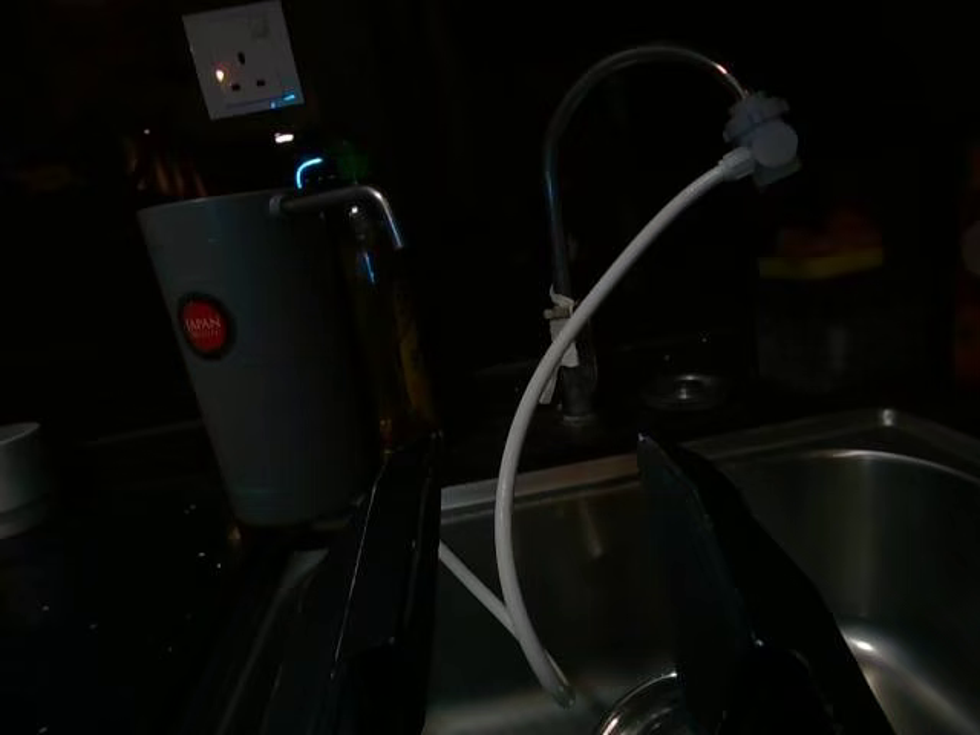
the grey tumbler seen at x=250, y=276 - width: 4.9 in.
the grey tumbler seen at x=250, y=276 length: 9.7 in.
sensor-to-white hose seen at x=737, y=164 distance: 16.3 in.
